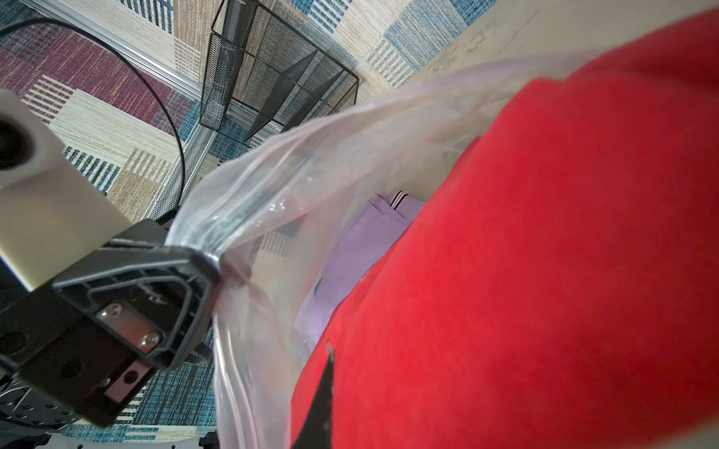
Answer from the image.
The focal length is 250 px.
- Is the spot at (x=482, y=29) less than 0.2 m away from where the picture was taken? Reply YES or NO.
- NO.
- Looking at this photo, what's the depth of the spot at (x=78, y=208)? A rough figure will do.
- Approx. 0.13 m.
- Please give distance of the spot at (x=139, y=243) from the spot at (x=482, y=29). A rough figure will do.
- Approx. 0.57 m.
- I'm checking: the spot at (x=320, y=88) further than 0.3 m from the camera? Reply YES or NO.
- YES.
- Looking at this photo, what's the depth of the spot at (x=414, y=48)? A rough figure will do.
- Approx. 0.55 m.
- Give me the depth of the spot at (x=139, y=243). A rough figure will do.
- Approx. 0.13 m.
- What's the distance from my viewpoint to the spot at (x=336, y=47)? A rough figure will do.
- Approx. 0.60 m.
